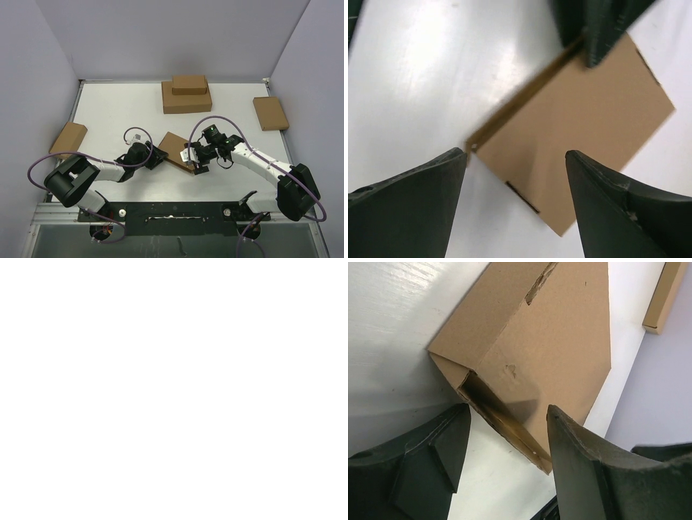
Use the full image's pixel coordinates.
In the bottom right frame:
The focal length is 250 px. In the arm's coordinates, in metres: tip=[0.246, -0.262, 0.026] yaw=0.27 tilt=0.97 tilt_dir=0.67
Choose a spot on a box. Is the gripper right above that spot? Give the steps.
Box: pixel (556, 340)
Where the gripper would land: (506, 407)
Error right in the picture ≈ 0.036 m
Error up in the picture ≈ 0.034 m
Picture right, in the arm's axes = (cos(yaw), sin(yaw)) = (cos(0.27), sin(0.27)) = (0.964, 0.267)
Picture up, in the arm's axes = (-sin(yaw), cos(yaw)) = (-0.267, 0.964)
Move = error right × picture right + error up × picture up = 0.036 × (0.964, 0.267) + 0.034 × (-0.267, 0.964) = (0.026, 0.042) m
Goal = tip + move = (0.246, -0.262) + (0.026, 0.042) = (0.272, -0.220) m
Distance to move = √(0.026² + 0.042²) = 0.049 m
Lined up (within 0.02 m)? 0.049 ≥ 0.02, so no
